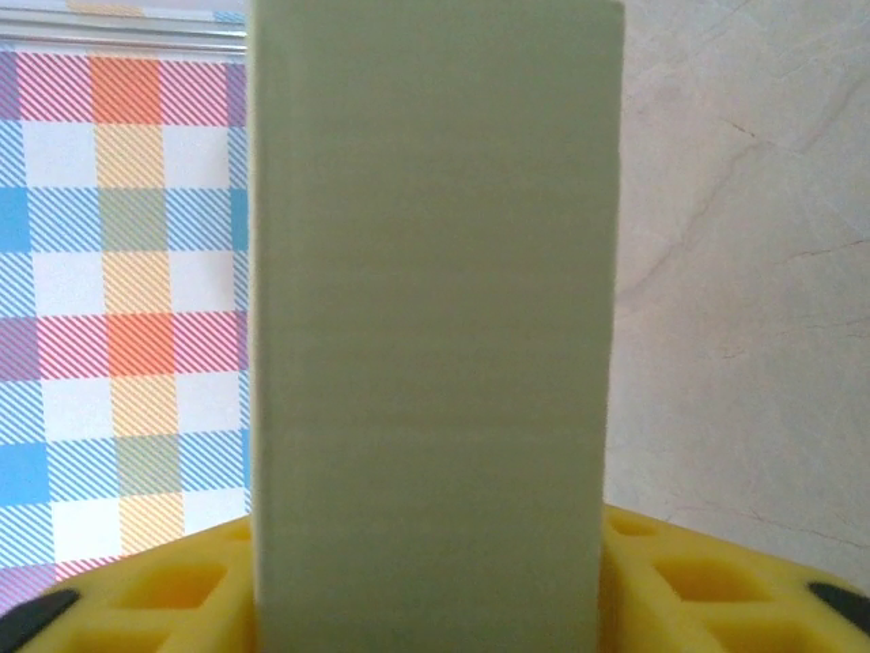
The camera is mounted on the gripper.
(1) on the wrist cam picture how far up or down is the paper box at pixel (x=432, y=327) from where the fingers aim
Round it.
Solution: up by 4 cm
